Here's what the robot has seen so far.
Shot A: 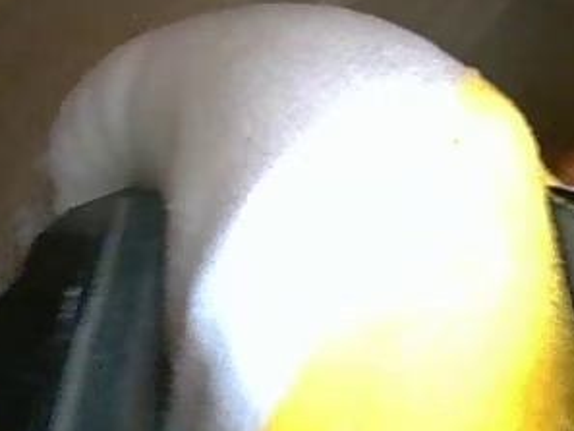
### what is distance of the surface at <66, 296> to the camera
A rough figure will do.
72 mm

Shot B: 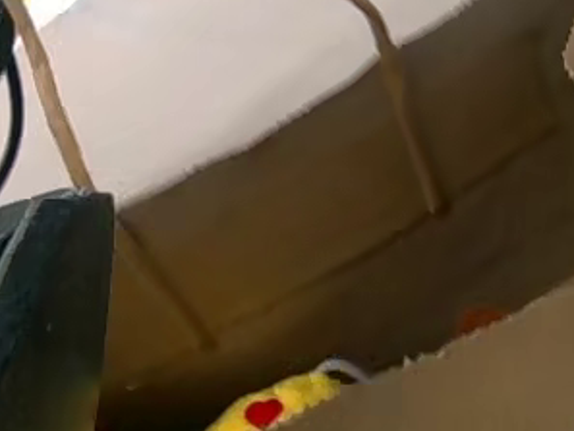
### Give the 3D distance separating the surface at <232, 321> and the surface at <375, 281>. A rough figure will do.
52 mm

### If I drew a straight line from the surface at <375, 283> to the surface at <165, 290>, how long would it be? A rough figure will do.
74 mm

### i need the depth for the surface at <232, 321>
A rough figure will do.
266 mm

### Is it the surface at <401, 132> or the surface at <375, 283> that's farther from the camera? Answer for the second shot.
The surface at <375, 283>

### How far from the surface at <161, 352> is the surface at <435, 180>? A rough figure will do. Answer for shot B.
109 mm

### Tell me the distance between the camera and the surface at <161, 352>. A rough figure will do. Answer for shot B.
264 mm

